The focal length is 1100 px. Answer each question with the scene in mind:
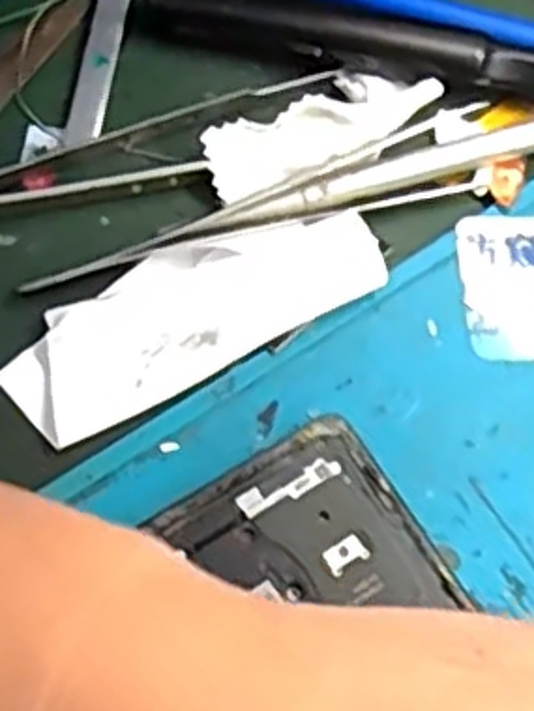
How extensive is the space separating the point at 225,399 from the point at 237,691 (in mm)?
107

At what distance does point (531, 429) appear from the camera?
270 mm

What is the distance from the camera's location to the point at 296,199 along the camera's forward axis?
283 mm

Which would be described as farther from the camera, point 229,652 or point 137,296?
point 137,296

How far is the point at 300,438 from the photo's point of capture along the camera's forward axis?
258 millimetres

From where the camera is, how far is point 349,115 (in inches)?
11.34

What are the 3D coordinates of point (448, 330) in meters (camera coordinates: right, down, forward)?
(0.045, -0.007, 0.279)

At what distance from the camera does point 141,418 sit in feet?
0.868

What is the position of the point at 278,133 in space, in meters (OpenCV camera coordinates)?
(0.003, -0.058, 0.285)

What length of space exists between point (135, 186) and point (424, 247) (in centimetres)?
7.7

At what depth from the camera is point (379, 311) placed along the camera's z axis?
277 millimetres

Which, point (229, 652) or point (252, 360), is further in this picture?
point (252, 360)

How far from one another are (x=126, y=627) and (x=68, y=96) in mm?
169

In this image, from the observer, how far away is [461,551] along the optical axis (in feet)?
0.852

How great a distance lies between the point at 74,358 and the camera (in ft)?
0.876

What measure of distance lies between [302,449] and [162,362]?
4.1cm

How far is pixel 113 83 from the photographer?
297mm

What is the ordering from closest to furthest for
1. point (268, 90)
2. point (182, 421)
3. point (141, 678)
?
point (141, 678) → point (182, 421) → point (268, 90)

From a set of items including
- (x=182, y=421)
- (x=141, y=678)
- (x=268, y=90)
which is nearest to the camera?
(x=141, y=678)

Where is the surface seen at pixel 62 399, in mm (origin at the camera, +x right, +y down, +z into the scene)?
(-49, 10, 264)

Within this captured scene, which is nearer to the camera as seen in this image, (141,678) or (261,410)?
(141,678)

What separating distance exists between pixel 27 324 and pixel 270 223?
6.7 centimetres

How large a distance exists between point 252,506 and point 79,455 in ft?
0.140
